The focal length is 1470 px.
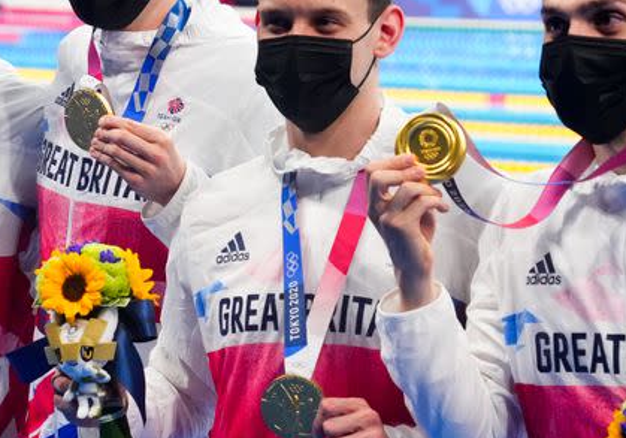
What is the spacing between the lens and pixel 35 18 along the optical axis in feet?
59.8

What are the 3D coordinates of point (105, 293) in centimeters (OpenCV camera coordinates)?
(-31, 11, 217)

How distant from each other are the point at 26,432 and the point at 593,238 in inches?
50.0

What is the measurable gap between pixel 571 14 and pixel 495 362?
0.52m

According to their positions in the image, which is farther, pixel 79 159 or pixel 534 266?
pixel 79 159

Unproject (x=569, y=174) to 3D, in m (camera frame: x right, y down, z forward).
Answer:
(0.37, -0.06, 2.16)

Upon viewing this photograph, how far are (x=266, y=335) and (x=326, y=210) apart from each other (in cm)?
21

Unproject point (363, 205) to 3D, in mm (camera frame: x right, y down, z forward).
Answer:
(75, -20, 2194)

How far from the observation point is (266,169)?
2358 mm

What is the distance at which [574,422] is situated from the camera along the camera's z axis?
210cm

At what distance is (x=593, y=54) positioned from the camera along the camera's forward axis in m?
2.08

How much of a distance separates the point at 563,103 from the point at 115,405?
31.2 inches

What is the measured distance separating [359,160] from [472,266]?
0.25 m

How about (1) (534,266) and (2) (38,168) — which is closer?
(1) (534,266)

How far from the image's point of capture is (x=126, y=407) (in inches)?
88.4

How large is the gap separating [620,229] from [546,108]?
984 centimetres

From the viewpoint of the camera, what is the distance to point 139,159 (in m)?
2.43

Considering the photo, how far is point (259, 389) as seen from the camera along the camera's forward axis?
224 centimetres

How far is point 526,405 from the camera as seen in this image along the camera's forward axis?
2.15 meters

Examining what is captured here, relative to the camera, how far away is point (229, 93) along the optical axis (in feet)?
9.20

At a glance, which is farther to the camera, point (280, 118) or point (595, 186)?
point (280, 118)
